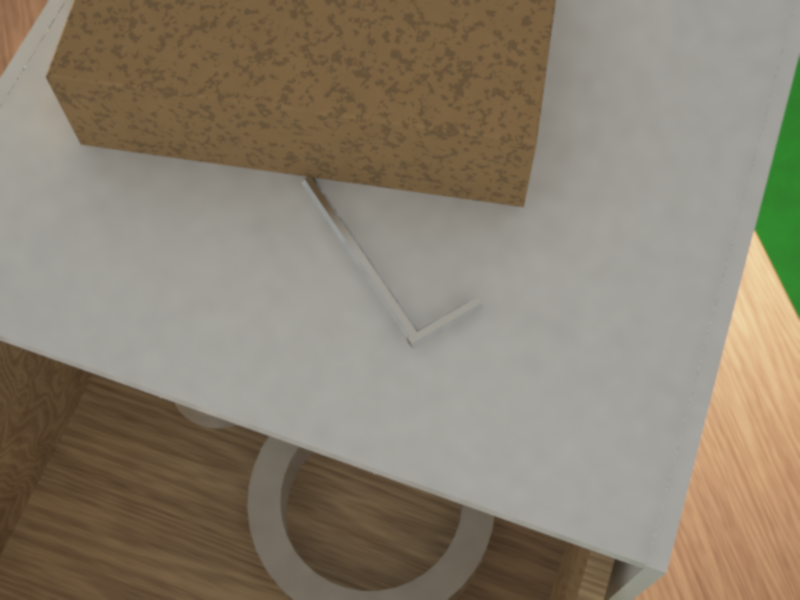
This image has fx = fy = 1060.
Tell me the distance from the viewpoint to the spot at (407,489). 46.6 cm
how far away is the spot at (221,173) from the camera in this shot 36.0 cm
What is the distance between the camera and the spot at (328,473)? 47.0 cm
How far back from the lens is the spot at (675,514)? 31.1 cm
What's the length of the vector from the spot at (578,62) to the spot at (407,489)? 19.9 cm
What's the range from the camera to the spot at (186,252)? 34.8 cm
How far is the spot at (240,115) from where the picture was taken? 33.1 cm
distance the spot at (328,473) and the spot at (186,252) 15.8 cm
